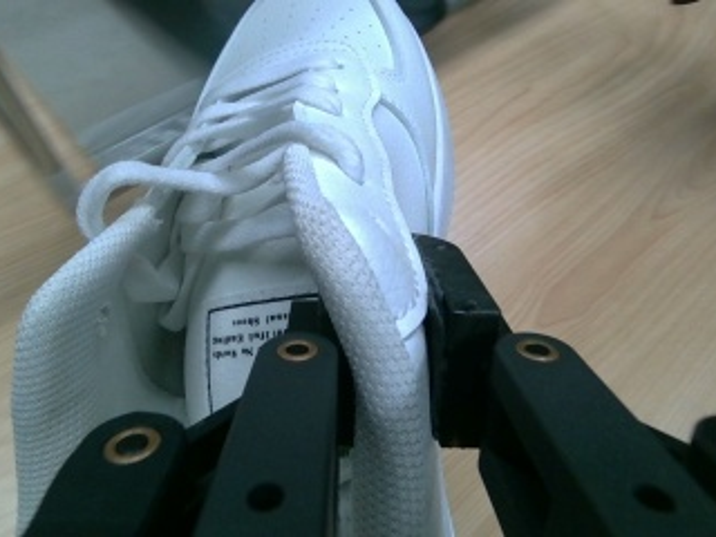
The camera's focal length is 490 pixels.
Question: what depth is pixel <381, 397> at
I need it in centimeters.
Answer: approx. 7.7 cm

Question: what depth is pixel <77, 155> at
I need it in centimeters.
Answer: approx. 27.1 cm

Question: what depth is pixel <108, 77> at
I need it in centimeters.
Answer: approx. 30.2 cm

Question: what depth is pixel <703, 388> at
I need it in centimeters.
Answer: approx. 27.7 cm

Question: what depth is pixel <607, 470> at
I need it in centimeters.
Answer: approx. 5.4 cm

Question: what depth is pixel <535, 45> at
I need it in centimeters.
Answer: approx. 39.8 cm

